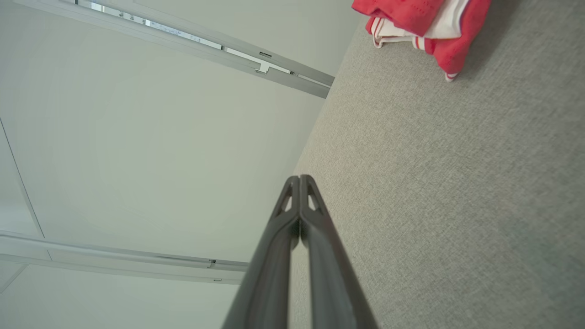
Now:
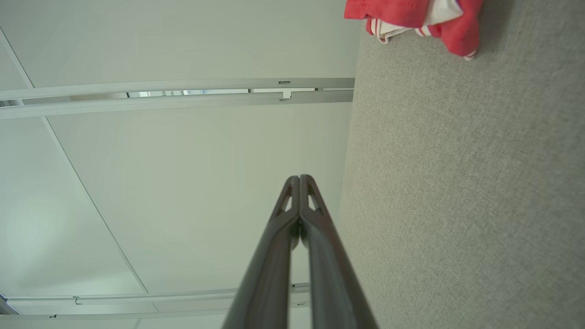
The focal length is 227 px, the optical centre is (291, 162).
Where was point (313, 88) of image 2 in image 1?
[289, 71]
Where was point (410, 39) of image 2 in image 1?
[402, 50]
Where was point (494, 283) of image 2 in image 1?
[412, 272]
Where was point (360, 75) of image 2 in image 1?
[344, 71]
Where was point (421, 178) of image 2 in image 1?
[373, 175]
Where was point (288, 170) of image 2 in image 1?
[242, 145]
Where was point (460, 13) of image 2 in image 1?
[459, 34]
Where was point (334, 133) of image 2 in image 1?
[297, 122]
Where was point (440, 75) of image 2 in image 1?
[419, 89]
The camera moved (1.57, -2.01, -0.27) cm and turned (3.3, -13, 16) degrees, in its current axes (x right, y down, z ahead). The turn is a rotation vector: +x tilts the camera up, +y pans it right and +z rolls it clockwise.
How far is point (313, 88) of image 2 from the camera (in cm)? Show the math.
Same point in image 1: (289, 71)
Lens distortion: small
Without the rotation = (289, 71) rotated by (-3.3, 13, -16) degrees = (317, 82)
Shift in y = 82 - 88 = -6 px, too small to triangulate
Estimated depth ≈ 70.5 cm
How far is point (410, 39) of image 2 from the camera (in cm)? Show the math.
Same point in image 1: (402, 50)
Lens distortion: small
Without the rotation = (402, 50) rotated by (-3.3, 13, -16) degrees = (429, 16)
Shift in y = 16 - 39 = -23 px
Pixels from centre = 16 - 162 = -146 px
Depth = (focal length × move down - pixels from centre × move ahead) / shift = (227 × (-2.01) - (-146) × (-0.27)) / (-23) = (-456.27 - 39.42) / (-23) = -495.69 / (-23) = 21.6 cm
